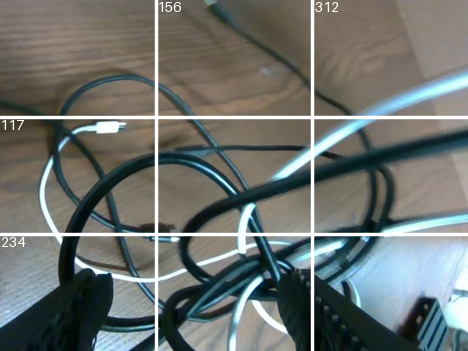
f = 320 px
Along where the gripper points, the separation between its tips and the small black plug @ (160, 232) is 151 mm.
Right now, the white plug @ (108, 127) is 198 mm from the gripper tips.
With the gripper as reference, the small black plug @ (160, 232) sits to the left.
